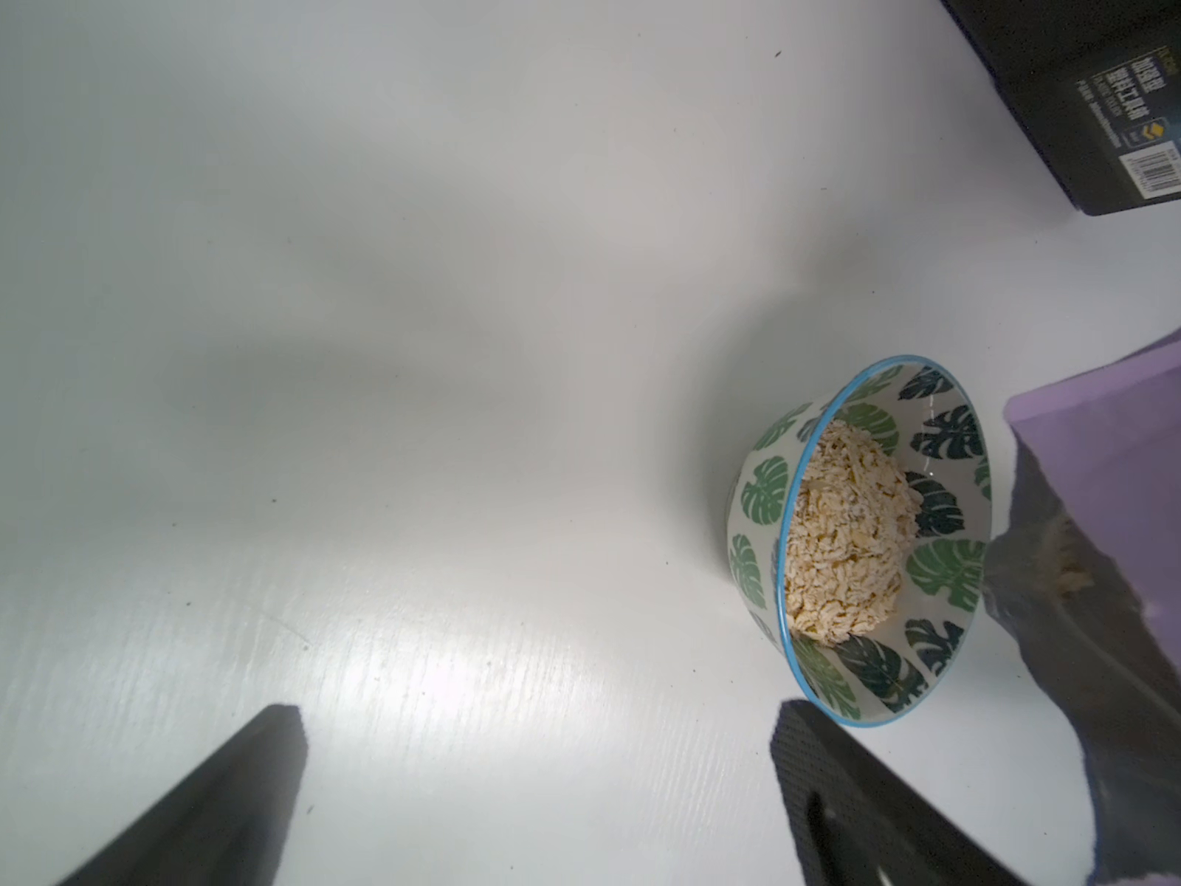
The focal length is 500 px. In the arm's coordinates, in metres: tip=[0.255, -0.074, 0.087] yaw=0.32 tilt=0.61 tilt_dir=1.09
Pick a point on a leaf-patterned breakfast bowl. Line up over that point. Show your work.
Leaf-patterned breakfast bowl: at (757, 492)
Spot straight below the gripper: (434, 594)
Gap right in the picture: about 0.101 m
Gap up in the picture: about 0.029 m
Picture right, in the arm's axes = (cos(yaw), sin(yaw)) = (cos(0.32), sin(0.32)) = (0.949, 0.315)
Picture up, in the arm's axes = (-sin(yaw), cos(yaw)) = (-0.315, 0.949)
Move = gap right * picture right + gap up * picture up = 0.101 * (0.949, 0.315) + 0.029 * (-0.315, 0.949) = (0.087, 0.059) m
Target = tip + move = (0.255, -0.074) + (0.087, 0.059) = (0.342, -0.015) m
Distance to move = sqrt(0.087^2 + 0.059^2) = 0.105 m
Lined up before moving (within 0.02 m)? 0.105 >= 0.02, so no
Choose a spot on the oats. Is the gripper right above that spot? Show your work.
Oats: at (841, 537)
Spot straight below the gripper: (434, 594)
Gap right in the picture: about 0.154 m
Gap up in the picture: about 0.008 m
Picture right, in the arm's axes = (cos(yaw), sin(yaw)) = (cos(0.32), sin(0.32)) = (0.949, 0.315)
Picture up, in the arm's axes = (-sin(yaw), cos(yaw)) = (-0.315, 0.949)
Move = gap right * picture right + gap up * picture up = 0.154 * (0.949, 0.315) + 0.008 * (-0.315, 0.949) = (0.144, 0.056) m
Target = tip + move = (0.255, -0.074) + (0.144, 0.056) = (0.399, -0.018) m
Distance to move = sqrt(0.144^2 + 0.056^2) = 0.155 m
Lined up (within 0.02 m)? 0.155 >= 0.02, so no
